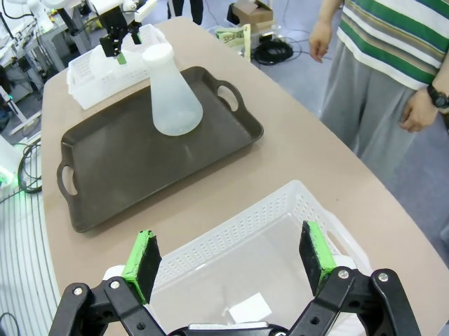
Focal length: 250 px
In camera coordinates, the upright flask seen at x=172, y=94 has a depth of 0.428 metres.
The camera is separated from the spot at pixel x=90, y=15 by 3.220 metres.
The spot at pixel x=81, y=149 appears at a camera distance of 0.516 metres.
